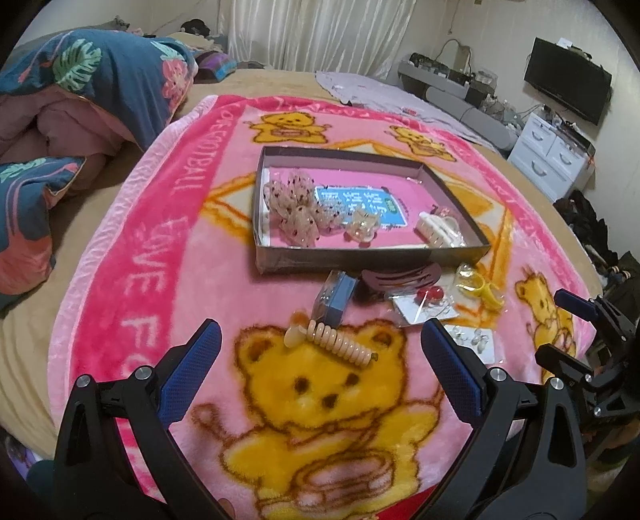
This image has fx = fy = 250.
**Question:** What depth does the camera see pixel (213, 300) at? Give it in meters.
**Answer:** 0.212 m.

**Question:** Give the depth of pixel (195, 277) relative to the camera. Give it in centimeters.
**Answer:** 22.5 cm.

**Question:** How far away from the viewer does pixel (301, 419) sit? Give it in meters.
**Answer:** 0.153 m.

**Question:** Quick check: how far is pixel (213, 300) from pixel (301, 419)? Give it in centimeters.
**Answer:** 13.1 cm.

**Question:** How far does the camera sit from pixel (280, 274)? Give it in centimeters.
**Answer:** 24.6 cm.

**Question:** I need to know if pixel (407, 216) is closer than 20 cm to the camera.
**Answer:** No.

